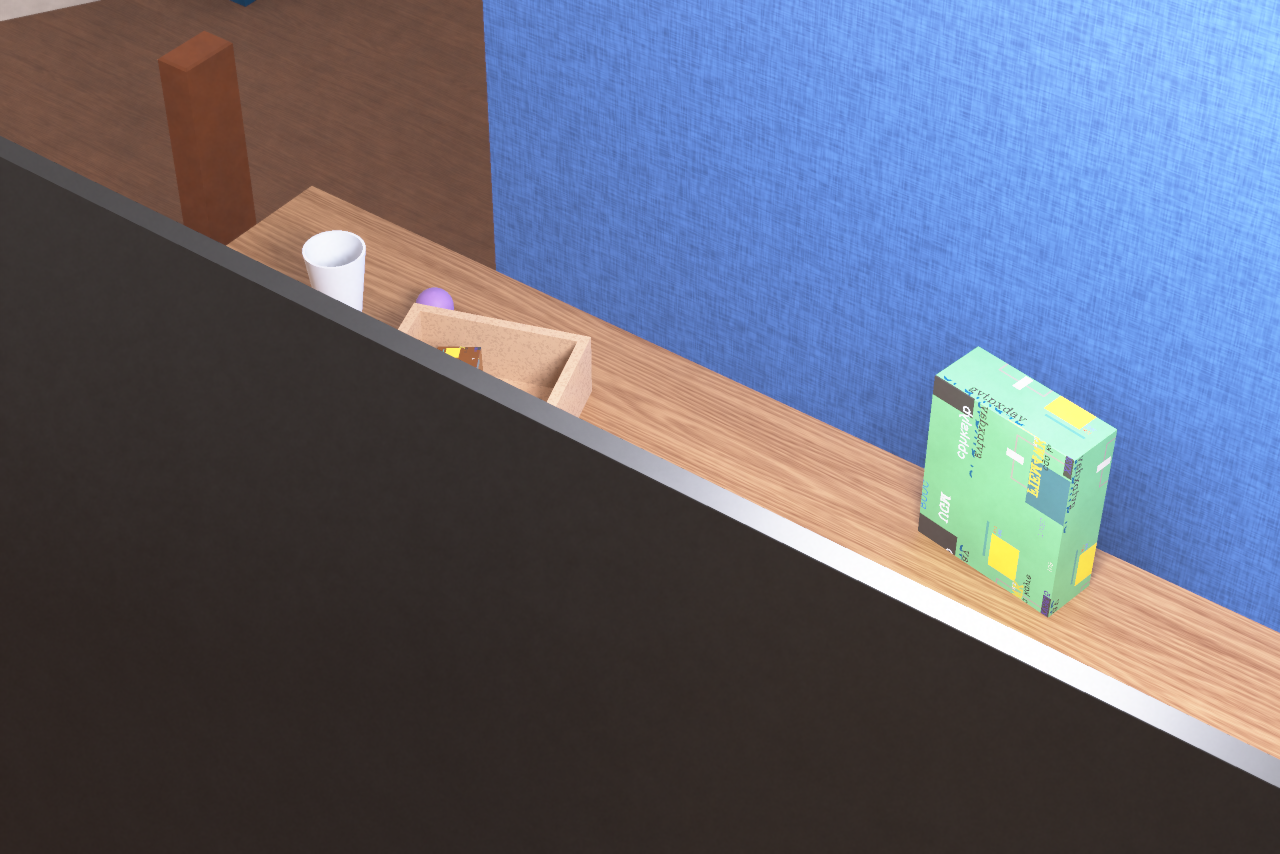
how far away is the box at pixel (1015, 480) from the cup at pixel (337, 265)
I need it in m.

0.84 m

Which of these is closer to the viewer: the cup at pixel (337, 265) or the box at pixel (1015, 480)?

The box

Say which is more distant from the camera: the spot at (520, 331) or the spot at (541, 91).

The spot at (541, 91)

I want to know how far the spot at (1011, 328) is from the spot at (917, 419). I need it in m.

0.23 m

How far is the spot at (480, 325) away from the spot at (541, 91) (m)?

0.60 m

